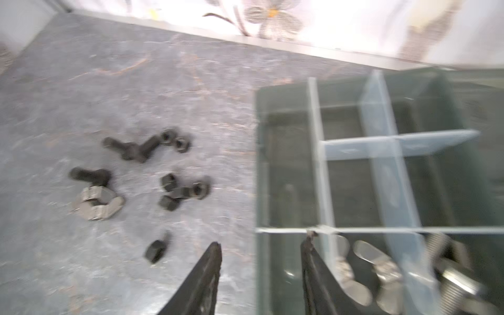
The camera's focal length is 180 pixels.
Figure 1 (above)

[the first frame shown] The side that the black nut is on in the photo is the left.
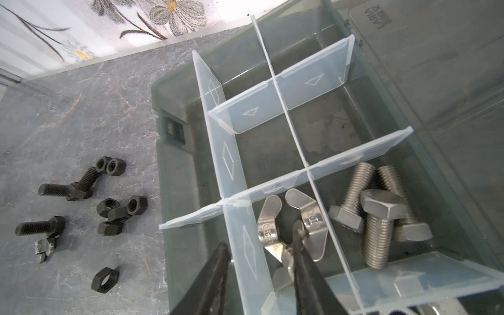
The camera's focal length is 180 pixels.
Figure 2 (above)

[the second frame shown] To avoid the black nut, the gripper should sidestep right.
